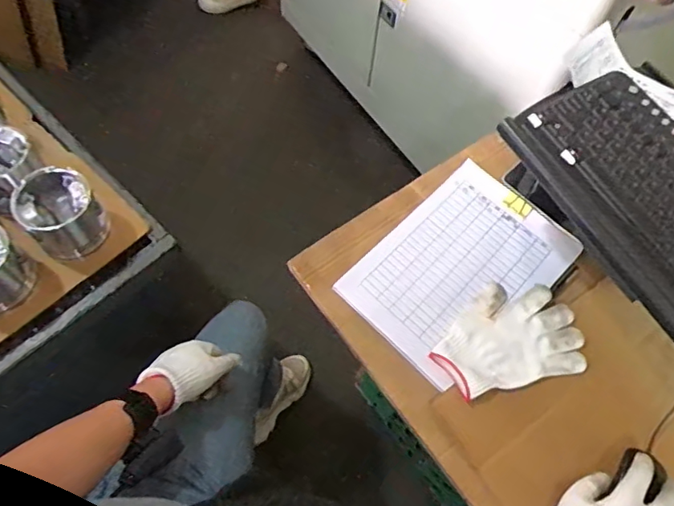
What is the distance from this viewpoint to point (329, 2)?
1641 millimetres

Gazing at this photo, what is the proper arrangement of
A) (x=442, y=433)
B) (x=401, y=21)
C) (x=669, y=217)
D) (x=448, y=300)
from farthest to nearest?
(x=401, y=21) > (x=448, y=300) > (x=442, y=433) > (x=669, y=217)

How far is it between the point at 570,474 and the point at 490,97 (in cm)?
89.0

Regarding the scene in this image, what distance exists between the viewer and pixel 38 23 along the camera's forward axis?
1.502 m

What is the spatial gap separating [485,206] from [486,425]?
1.022 ft

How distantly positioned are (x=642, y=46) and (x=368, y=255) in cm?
92.1

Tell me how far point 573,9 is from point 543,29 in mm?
67

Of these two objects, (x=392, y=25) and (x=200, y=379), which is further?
(x=392, y=25)

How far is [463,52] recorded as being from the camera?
1.222m

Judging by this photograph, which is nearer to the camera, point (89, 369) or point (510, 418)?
point (510, 418)

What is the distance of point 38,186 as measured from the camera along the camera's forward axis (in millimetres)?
641

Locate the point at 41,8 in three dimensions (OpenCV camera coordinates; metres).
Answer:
(-0.855, -0.707, 1.497)

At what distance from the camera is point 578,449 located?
639mm

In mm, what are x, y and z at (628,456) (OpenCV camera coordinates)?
(336, 234, 597)

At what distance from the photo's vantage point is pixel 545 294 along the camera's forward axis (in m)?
0.697

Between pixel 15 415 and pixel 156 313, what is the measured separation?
8.71 inches

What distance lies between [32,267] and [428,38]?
990 millimetres

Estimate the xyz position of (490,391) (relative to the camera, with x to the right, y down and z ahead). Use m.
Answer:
(0.191, 0.171, 0.642)

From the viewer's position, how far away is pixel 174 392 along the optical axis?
0.624m

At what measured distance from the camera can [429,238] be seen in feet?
2.424

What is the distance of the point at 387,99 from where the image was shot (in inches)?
54.16

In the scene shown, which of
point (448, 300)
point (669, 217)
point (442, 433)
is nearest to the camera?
point (669, 217)
